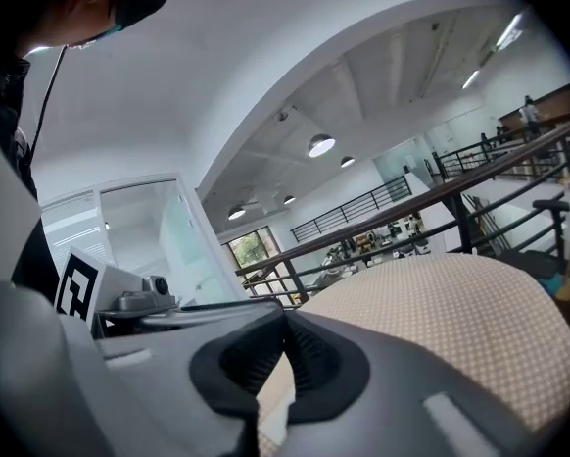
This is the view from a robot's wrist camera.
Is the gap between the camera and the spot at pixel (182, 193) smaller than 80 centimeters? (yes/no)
no
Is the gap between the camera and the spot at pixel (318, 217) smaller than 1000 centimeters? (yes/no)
yes
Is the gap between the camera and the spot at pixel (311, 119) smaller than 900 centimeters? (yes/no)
yes
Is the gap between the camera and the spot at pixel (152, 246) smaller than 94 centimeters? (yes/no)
no
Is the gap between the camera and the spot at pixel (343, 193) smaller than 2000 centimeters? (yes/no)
yes
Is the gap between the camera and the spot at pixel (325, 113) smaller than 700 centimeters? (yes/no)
yes
